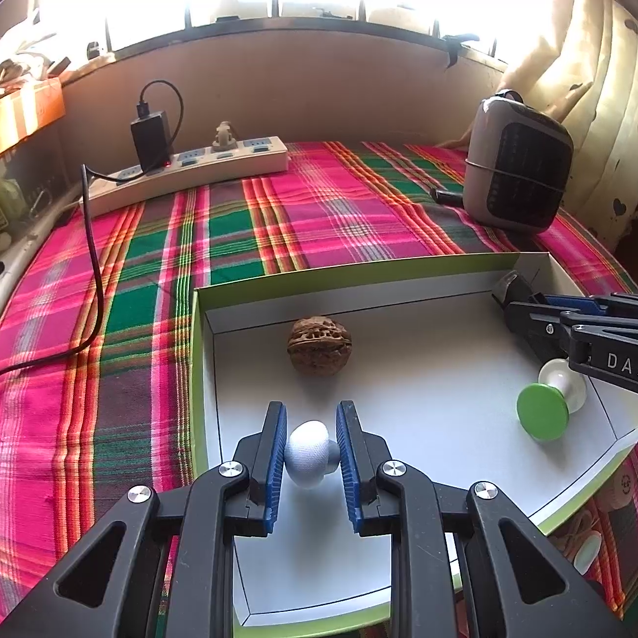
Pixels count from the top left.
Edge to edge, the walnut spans 0.029 m.
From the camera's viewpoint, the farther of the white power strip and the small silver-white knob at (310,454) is the white power strip.
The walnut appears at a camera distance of 0.132 m.
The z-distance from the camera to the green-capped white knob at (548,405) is 0.105 m.
